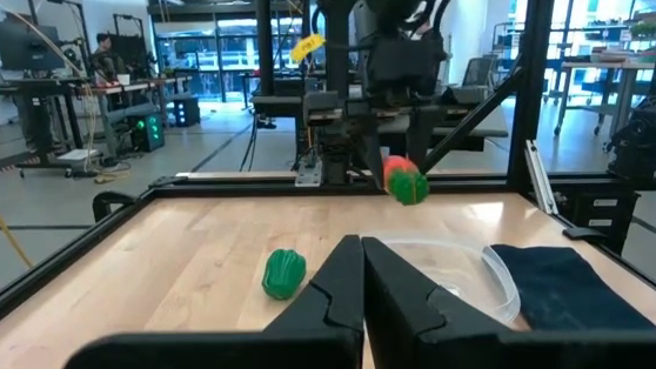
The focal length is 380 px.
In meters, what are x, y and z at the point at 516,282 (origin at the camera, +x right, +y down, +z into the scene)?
(0.214, 0.111, 0.427)

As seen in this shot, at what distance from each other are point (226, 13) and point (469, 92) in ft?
16.440

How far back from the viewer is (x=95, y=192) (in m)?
3.321

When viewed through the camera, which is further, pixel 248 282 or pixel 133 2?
pixel 133 2

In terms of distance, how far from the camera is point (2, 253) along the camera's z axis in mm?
2357

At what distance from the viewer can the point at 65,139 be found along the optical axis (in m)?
4.052

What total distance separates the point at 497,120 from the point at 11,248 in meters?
2.900

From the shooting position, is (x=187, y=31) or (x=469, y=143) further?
(x=187, y=31)

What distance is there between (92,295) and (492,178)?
70.5 centimetres

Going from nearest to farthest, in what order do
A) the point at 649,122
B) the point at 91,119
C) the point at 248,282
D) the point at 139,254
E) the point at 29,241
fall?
the point at 248,282
the point at 139,254
the point at 649,122
the point at 29,241
the point at 91,119

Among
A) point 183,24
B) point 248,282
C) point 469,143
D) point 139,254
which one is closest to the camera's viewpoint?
point 248,282

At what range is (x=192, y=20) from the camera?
4799 mm

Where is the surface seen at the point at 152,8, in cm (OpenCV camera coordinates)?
(-224.7, -224.6, 487.2)

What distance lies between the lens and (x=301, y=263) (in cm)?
43.4

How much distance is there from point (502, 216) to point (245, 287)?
428 millimetres

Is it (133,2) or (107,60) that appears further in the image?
(133,2)

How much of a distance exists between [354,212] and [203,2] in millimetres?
4990

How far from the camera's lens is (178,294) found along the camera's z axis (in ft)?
1.447

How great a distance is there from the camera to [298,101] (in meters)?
1.212

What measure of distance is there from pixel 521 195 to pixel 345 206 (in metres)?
0.338

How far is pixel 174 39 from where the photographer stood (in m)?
4.828

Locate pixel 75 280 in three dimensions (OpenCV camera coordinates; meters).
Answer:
(-0.318, 0.121, 0.475)

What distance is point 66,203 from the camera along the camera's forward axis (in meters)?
3.088
